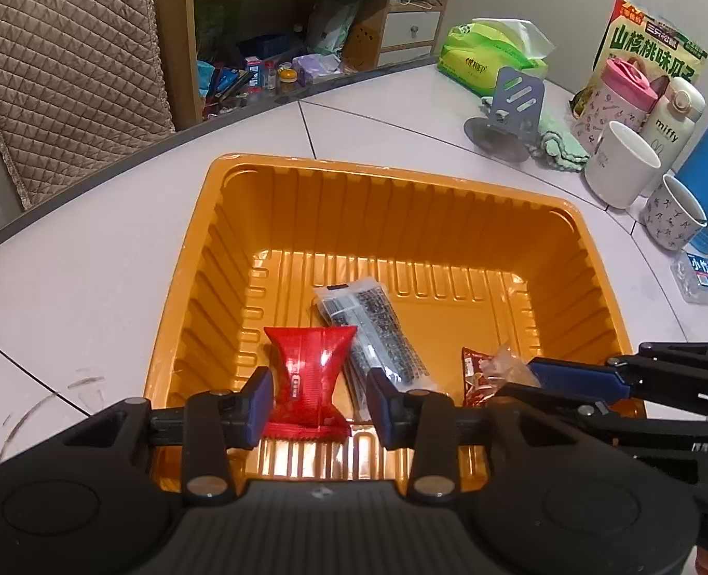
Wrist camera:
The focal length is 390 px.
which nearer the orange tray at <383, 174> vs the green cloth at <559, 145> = the orange tray
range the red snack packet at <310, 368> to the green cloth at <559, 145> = 0.404 metres
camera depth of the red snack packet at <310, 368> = 0.198 metres
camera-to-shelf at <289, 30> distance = 1.070 metres
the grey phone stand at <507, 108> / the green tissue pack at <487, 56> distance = 0.150 metres
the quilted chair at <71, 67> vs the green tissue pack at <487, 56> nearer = the green tissue pack
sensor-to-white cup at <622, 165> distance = 0.354 metres
